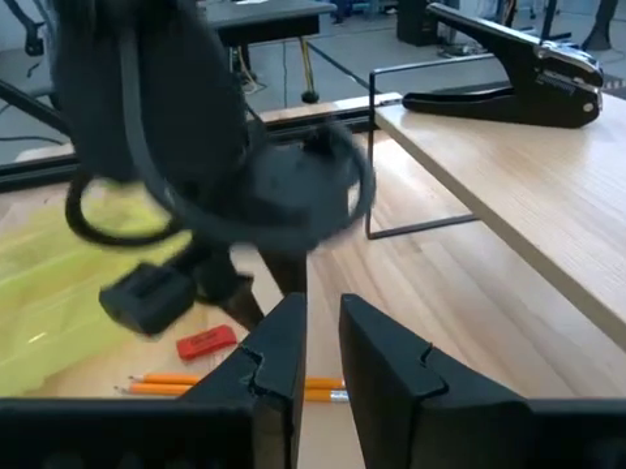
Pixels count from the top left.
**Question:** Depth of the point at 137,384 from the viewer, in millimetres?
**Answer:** About 321 mm

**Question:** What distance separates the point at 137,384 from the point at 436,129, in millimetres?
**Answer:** About 306 mm

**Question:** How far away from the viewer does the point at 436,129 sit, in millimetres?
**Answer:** About 334 mm

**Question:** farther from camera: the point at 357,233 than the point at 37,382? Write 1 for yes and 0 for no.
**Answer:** 1

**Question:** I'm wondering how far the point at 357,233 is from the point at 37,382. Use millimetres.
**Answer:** About 337 mm

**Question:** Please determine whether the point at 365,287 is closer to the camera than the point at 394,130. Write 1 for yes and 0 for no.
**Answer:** 0

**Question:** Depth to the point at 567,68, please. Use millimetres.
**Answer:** About 302 mm

